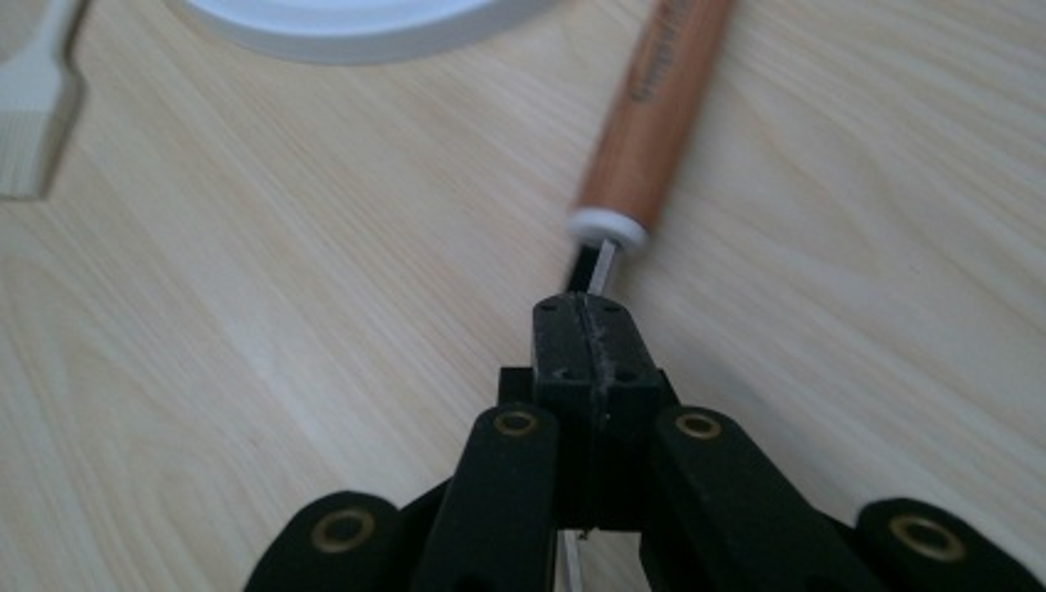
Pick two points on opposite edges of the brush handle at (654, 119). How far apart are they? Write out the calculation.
Actual size ≈ 2.0 cm
Edge pixels: (615, 105), (686, 132)
Size in pixels = √((686 − 615)² + (132 − 105)²) = 76 px
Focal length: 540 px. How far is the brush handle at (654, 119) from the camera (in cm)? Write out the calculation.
Depth = focal length × actual size ÷ size in pixels = 540 × 2.0 ÷ 76 = 14.2 cm
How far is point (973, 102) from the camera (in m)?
0.143
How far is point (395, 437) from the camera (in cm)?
13.5
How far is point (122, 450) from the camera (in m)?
0.143
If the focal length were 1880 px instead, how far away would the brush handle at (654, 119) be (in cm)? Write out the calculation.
Depth = focal length × actual size ÷ size in pixels = 1880 × 2.0 ÷ 76 = 49.5 cm
